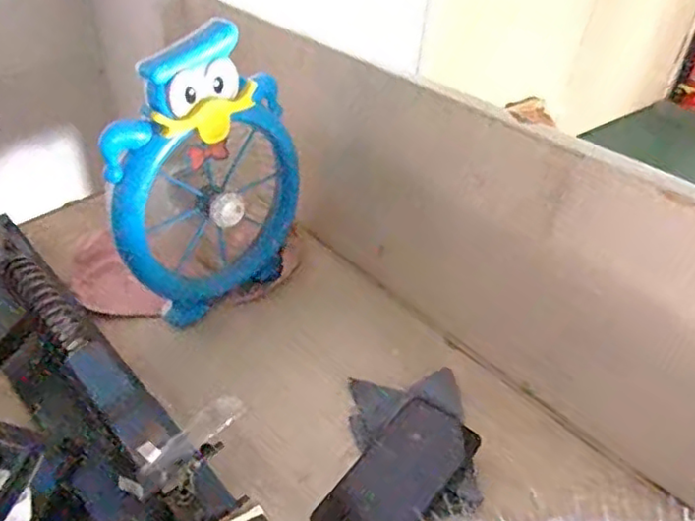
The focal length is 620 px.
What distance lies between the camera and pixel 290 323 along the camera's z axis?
0.77 metres

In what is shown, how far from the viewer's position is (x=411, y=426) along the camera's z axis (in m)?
0.60

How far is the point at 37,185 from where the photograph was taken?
1.33 m

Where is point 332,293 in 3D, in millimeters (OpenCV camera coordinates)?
(-20, 42, 789)

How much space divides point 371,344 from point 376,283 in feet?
0.26

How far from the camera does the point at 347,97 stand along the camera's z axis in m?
0.73

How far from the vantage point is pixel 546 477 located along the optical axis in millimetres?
597

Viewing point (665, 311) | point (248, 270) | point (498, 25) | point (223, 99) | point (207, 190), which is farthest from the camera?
point (498, 25)

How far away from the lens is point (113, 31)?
4.006ft

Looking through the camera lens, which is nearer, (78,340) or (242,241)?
(78,340)

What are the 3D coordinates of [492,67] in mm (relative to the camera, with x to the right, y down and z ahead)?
(459, -624, 2106)

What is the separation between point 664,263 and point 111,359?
1.816 feet

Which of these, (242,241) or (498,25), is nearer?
(242,241)

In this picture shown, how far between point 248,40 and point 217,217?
0.25 metres

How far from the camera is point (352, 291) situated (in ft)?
2.60

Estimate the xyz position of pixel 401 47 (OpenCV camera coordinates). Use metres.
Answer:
(0.137, -0.560, 1.689)

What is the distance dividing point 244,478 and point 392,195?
0.36m

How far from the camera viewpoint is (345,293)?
0.79m

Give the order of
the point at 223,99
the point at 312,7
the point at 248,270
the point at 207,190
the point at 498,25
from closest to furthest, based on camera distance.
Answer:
the point at 223,99 → the point at 207,190 → the point at 248,270 → the point at 312,7 → the point at 498,25

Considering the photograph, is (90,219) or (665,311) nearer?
(665,311)

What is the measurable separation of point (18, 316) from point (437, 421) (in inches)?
16.77

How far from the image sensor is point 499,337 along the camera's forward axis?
27.30 inches

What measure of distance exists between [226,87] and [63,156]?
89.8 centimetres
